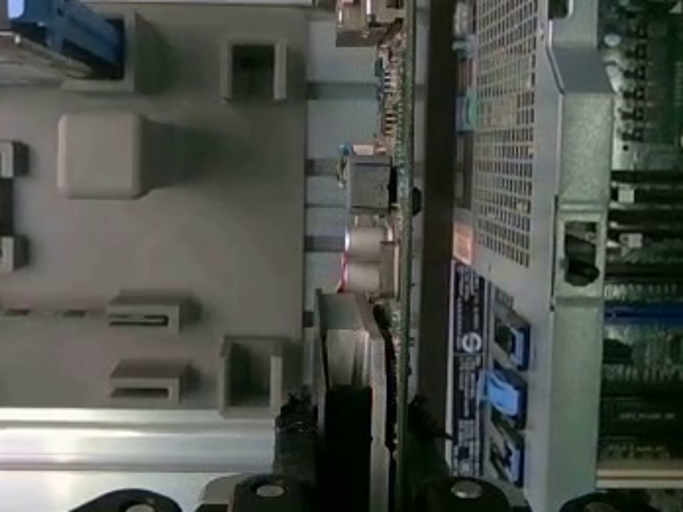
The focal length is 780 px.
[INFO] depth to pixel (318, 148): 39.9 cm
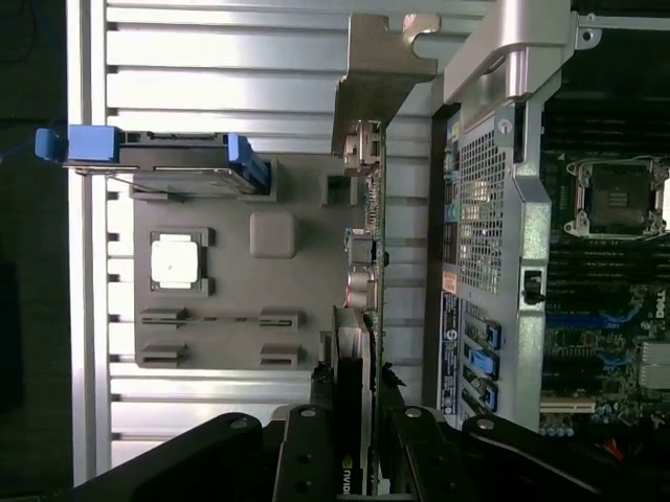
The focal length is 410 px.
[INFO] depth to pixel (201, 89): 39.2 cm
